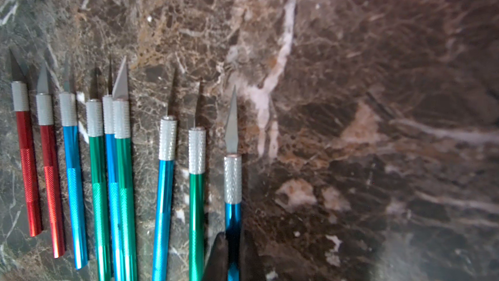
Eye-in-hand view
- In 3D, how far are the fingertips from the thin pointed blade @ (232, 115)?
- 6 centimeters.
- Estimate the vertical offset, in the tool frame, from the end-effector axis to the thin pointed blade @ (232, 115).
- Up 5 centimeters.
